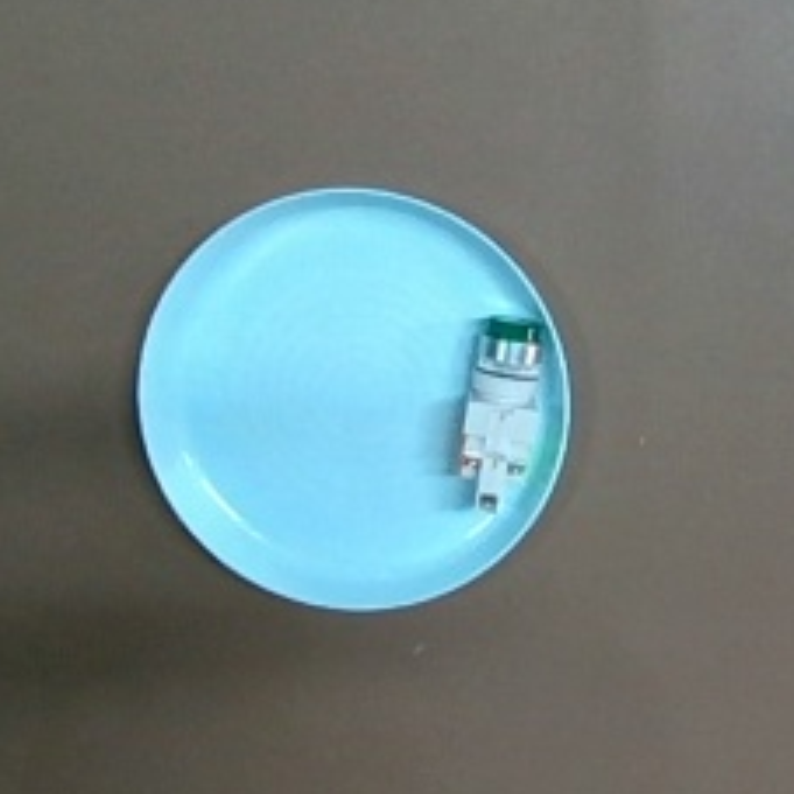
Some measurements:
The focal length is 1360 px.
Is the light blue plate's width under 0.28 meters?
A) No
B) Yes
B)
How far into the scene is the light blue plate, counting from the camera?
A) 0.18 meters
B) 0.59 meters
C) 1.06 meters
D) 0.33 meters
B)
